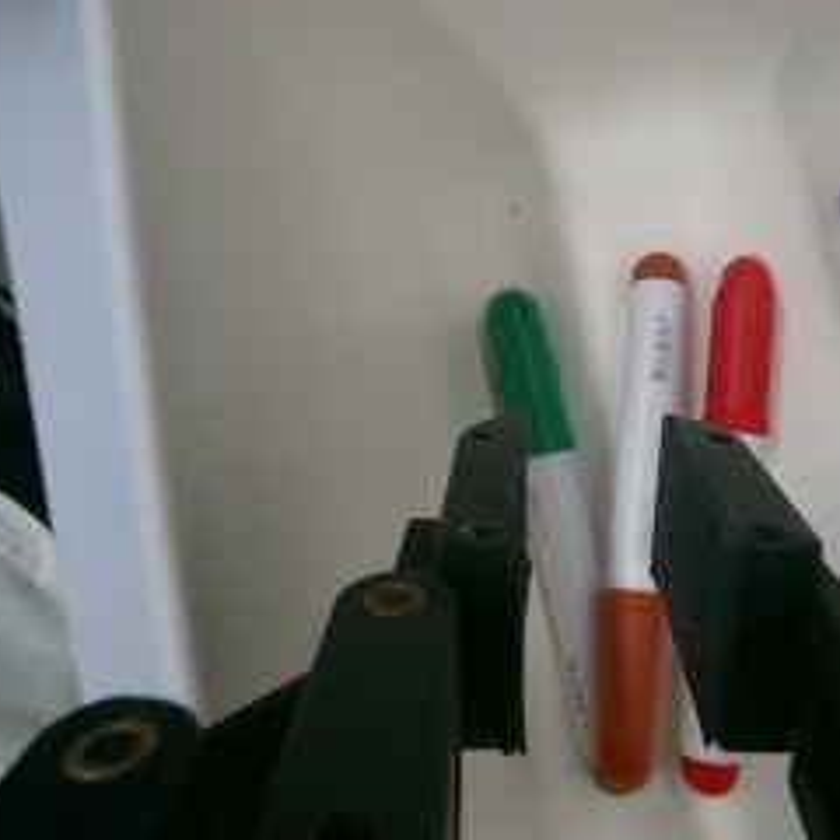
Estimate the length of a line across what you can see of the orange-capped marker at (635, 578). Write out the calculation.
True size ≈ 14.2 cm
Opposite edges: (617, 793), (663, 252)
Size in pixels = √((663 − 617)² + (793 − 252)²) = 543 px
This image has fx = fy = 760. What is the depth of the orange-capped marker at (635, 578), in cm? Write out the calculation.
Distance = focal length × true size / size in pixels = 760 × 14.2 / 543 = 19.9 cm
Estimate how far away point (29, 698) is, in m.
0.33
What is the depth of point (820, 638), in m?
0.07
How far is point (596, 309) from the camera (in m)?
0.22
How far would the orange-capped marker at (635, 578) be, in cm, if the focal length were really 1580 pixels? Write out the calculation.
Distance = focal length × true size / size in pixels = 1580 × 14.2 / 543 = 41.3 cm
